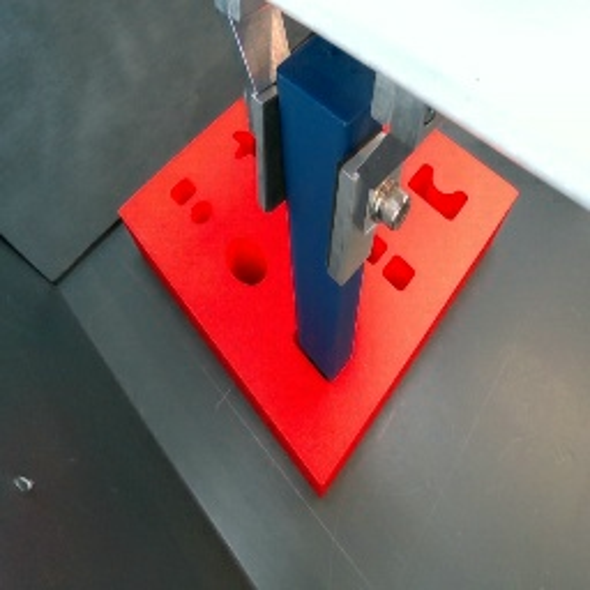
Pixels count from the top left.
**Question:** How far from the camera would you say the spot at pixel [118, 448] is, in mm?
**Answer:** 232

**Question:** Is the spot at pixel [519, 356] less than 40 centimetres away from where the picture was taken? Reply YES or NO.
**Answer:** YES.

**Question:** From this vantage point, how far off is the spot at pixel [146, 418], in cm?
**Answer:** 28.1

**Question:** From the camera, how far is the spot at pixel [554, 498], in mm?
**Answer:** 244

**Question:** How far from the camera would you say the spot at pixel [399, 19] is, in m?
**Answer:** 0.075

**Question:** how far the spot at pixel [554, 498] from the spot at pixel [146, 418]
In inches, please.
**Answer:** 11.7

